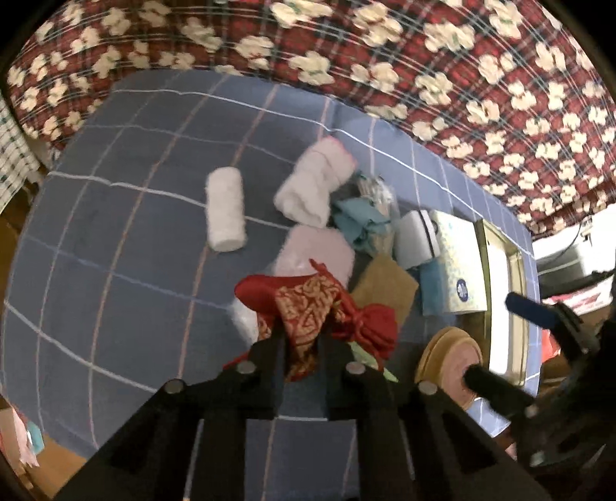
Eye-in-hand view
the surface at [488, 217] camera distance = 41.7 centimetres
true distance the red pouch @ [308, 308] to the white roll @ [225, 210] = 13.4 centimetres
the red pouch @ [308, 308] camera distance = 11.2 centimetres
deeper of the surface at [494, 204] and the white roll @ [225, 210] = the surface at [494, 204]
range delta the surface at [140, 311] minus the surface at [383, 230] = -4.7 centimetres
